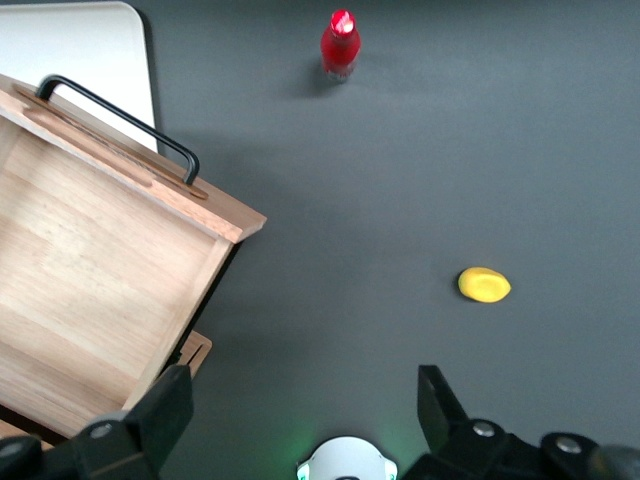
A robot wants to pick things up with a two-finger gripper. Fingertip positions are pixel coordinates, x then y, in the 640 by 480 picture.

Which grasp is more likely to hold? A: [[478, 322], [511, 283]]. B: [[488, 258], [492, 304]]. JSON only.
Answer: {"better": "B", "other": "slips"}

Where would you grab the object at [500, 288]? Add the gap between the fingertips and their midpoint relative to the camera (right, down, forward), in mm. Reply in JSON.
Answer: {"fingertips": [[466, 303], [498, 263]], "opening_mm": 88, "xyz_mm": [271, 75, 660]}

